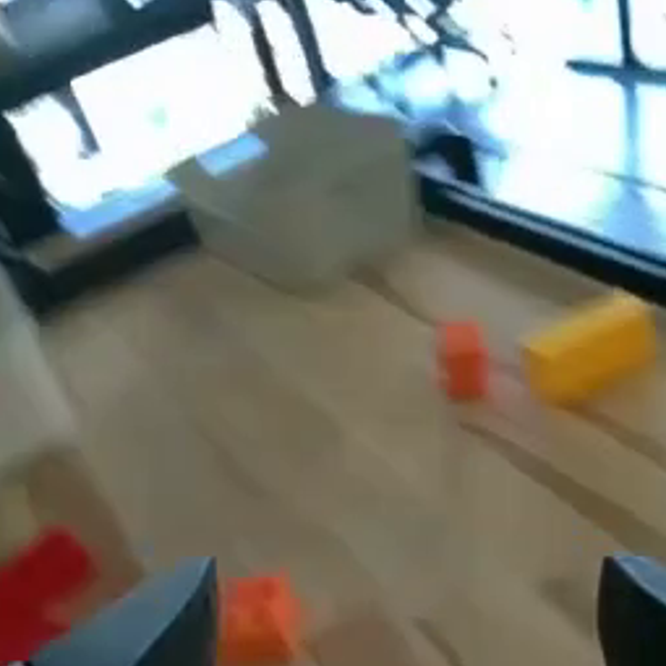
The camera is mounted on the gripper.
Prompt: With x increasing rightward, is the step dx from the image centre to the yellow block located at column 586, row 351 positive?
Response: yes

Prompt: In normalised coordinates running from -1 at the left edge to +1 at the right edge, is the yellow block located at column 586, row 351's horizontal coordinate negative or positive?
Response: positive

